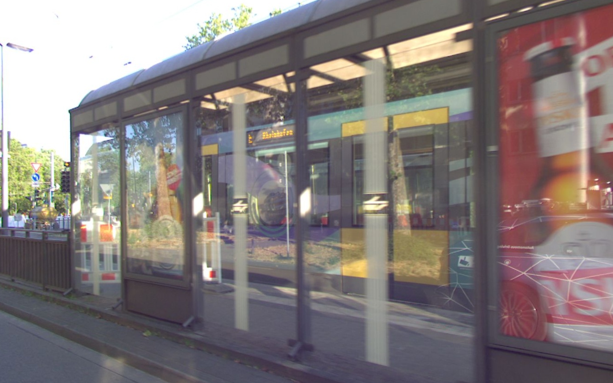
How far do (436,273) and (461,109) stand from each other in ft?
6.27

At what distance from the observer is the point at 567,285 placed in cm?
490

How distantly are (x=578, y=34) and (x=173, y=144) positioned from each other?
3538 millimetres

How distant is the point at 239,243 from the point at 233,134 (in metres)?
0.95

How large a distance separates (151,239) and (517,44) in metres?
3.85

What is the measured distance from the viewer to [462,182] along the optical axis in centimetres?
555

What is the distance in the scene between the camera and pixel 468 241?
5.45 metres

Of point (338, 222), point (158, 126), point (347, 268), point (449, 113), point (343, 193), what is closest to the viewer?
point (343, 193)

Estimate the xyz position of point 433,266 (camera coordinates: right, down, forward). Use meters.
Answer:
(1.52, 0.88, 5.68)

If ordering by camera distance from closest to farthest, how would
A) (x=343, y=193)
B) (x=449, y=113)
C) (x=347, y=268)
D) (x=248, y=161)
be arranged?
1. (x=343, y=193)
2. (x=248, y=161)
3. (x=449, y=113)
4. (x=347, y=268)

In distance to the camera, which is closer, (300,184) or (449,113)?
(300,184)

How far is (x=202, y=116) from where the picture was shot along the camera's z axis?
455 cm

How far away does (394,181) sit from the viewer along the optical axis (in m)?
3.15

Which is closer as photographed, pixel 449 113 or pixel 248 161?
pixel 248 161

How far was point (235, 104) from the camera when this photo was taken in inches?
194

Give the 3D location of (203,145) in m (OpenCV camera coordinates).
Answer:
(-1.00, -0.43, 4.39)

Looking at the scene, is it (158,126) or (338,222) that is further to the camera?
(338,222)

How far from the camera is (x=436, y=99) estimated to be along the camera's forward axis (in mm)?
5750

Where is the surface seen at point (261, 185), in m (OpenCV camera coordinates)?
(-0.75, -0.10, 7.51)

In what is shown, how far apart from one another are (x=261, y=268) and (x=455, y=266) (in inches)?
124

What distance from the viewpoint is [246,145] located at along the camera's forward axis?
4.04m

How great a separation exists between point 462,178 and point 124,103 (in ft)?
13.3

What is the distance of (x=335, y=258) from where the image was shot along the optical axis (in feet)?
21.6
